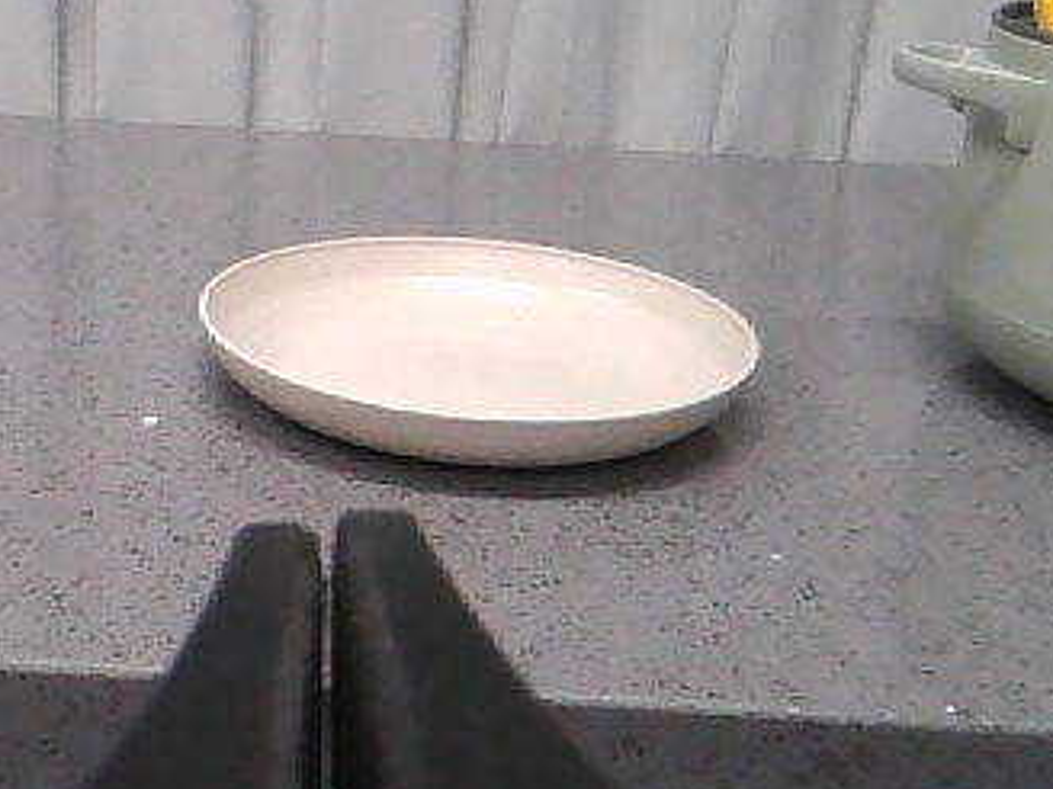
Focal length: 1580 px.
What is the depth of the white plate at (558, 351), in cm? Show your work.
True span ≈ 18.9 cm
Edge pixels: (216, 351), (756, 351)
Apparent span = 756 - 216 = 540 px
Distance = focal length * true span / apparent span = 1580 * 18.9 / 540 = 55.3 cm
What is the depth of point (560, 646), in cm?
40.1
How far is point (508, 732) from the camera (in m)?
0.09
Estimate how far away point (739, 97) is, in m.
0.98
